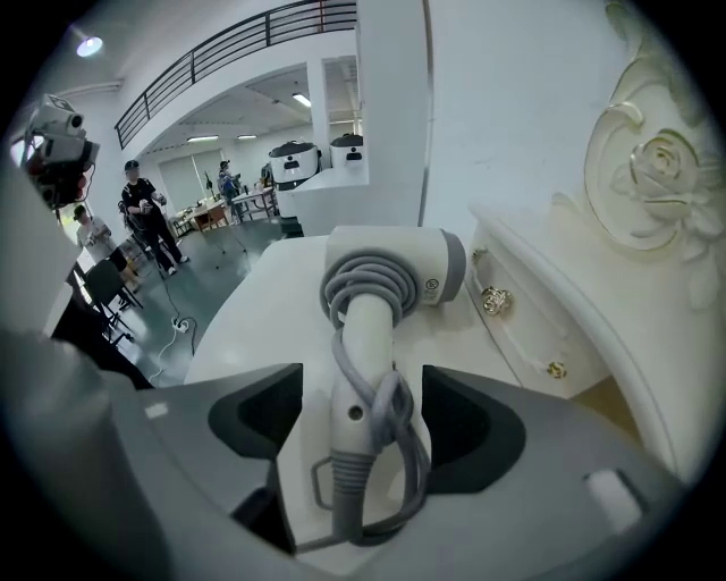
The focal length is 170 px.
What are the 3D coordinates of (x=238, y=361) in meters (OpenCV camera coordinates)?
(-0.122, 0.072, 0.137)

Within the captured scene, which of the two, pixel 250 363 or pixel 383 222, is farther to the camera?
pixel 383 222

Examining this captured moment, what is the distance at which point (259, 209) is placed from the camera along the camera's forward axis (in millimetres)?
2982

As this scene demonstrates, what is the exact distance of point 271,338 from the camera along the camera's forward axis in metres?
0.155

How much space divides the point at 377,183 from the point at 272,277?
2.220 ft

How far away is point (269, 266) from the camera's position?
25.0 centimetres

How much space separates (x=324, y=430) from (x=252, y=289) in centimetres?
19.6

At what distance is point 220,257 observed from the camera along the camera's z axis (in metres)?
2.011

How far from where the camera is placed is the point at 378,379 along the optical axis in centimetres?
6.7

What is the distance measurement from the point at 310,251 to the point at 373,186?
0.603 metres

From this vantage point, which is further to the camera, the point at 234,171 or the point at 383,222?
the point at 234,171

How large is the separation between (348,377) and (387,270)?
75 mm

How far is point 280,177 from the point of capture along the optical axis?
1.716 metres

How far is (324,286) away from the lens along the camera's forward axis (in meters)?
0.117

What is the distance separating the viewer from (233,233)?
2.599m

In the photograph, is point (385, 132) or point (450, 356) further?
point (385, 132)

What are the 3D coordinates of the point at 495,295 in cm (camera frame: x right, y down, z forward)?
(10.7, 0.7, 12.1)

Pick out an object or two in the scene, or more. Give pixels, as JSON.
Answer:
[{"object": "hair dryer", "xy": [369, 330]}]
